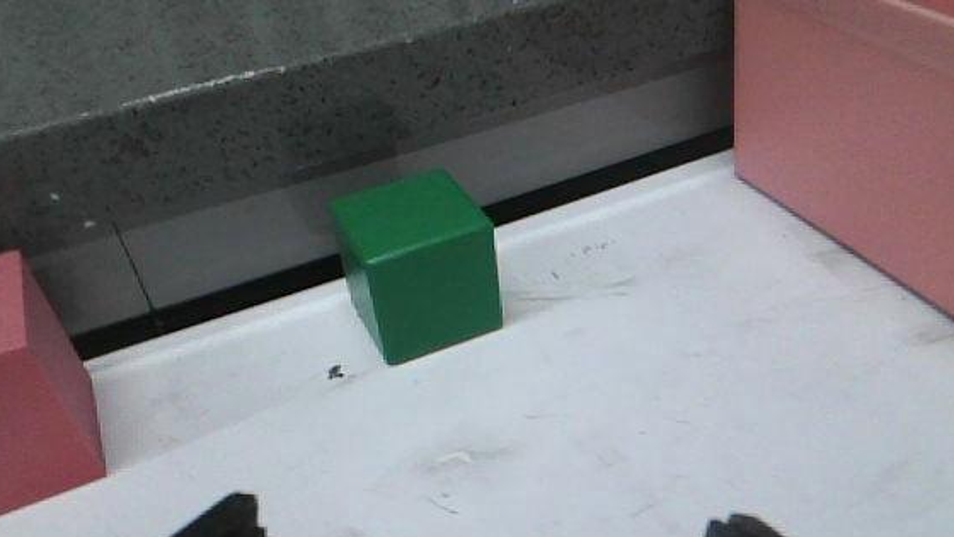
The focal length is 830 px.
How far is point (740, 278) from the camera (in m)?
0.336
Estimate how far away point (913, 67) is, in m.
0.273
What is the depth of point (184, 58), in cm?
31.0
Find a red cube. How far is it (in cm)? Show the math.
Pixel: (28, 442)
Opposite edges: (29, 273), (29, 502)
Apparent span = 502 - 273 = 229 px
Physical span ≈ 7.5 cm
Distance = focal length * physical span / apparent span = 830 * 7.5 / 229 = 27.2 cm
